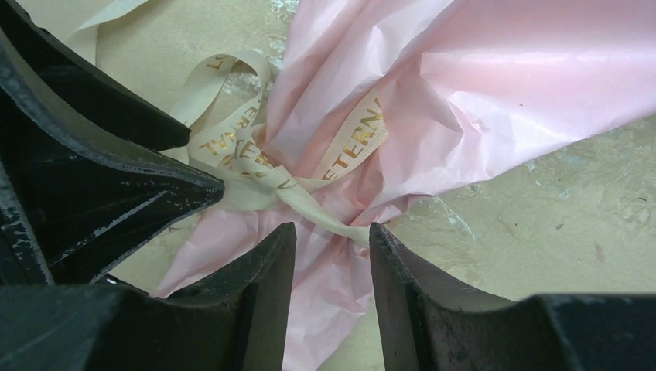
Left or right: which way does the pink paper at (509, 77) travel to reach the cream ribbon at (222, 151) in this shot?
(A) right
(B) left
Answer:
B
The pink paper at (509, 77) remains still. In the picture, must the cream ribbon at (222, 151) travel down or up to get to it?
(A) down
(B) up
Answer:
B
